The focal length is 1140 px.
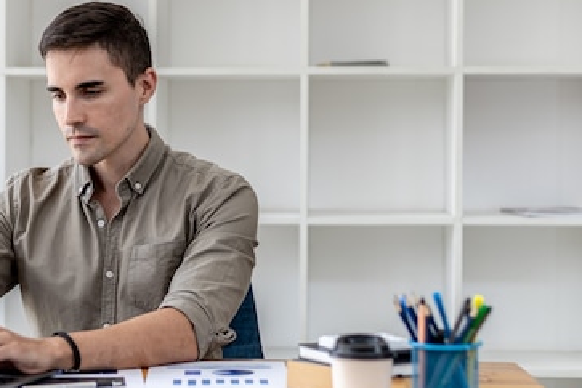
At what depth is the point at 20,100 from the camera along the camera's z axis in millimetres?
3497

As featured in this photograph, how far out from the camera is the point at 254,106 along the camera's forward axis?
3651 mm

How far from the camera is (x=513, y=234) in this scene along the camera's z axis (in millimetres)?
3701

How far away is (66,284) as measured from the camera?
2.40 m

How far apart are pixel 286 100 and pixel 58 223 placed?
1.36 m

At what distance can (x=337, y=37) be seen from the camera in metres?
3.64

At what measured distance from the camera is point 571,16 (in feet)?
11.9

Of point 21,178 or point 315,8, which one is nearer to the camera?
point 21,178

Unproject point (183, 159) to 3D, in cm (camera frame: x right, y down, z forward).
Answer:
(-24, -8, 254)

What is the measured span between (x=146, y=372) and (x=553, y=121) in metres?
2.12

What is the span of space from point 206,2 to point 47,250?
1.44 m

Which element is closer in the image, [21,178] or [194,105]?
[21,178]

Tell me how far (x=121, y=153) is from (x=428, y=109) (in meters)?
1.45

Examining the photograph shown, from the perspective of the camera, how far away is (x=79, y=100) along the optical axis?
234cm

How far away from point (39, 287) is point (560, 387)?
1.95m

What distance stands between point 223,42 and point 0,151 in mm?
802

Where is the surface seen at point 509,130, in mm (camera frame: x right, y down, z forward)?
(686, -201, 3663)

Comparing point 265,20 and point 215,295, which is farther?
point 265,20

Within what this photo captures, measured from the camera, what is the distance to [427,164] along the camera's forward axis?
12.0 feet

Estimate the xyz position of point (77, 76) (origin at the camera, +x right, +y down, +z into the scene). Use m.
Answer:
(-0.44, -0.24, 2.33)

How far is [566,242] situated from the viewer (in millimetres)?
3694
